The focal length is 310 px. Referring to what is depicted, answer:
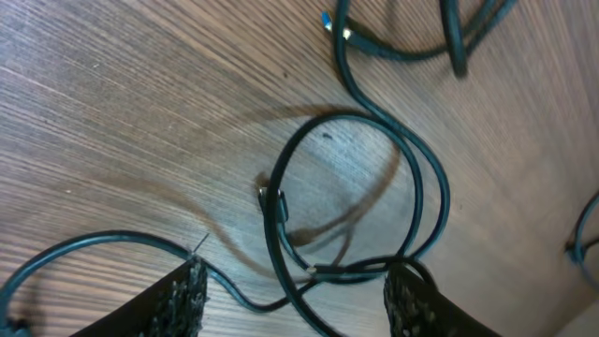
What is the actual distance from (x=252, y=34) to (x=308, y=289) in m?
0.193

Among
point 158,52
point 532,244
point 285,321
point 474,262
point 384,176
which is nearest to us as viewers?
point 158,52

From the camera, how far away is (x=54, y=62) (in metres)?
0.118

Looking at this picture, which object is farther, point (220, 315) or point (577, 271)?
point (577, 271)

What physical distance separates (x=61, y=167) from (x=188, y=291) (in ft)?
0.334

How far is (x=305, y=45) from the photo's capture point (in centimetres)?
15.0

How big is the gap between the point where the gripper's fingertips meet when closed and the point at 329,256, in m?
0.148

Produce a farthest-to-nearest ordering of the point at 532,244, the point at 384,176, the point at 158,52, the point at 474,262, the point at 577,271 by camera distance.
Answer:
the point at 577,271 > the point at 532,244 > the point at 474,262 > the point at 384,176 > the point at 158,52

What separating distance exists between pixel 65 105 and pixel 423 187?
22.8 cm

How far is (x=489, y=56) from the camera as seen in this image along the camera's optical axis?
7.73 inches

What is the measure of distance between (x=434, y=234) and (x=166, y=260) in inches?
8.40

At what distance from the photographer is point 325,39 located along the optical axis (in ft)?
0.499

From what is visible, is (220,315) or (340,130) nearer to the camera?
(340,130)

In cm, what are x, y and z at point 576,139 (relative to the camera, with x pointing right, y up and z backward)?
(26.0, 2.9, -28.3)

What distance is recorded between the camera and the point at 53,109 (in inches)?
4.93

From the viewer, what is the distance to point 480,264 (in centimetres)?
34.0

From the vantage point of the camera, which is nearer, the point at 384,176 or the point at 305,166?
the point at 305,166

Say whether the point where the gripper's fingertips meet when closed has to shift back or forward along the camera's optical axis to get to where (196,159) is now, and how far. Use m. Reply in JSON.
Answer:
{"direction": "forward", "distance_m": 0.063}

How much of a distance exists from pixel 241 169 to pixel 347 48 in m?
0.087

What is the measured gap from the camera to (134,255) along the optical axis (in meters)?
0.173

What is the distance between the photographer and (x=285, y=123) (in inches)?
6.58

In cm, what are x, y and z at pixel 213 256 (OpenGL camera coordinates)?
(-5.6, -5.6, -19.5)

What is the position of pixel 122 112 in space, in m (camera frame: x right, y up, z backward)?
(-0.080, 0.025, -0.135)

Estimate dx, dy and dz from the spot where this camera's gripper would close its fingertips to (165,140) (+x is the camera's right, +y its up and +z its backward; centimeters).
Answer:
(-6.5, 4.8, -5.3)

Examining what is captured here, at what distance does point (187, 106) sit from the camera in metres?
0.144

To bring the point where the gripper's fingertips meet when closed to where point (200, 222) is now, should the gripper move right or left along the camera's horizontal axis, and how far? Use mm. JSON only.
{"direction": "left", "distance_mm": 58}

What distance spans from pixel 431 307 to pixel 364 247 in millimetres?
185
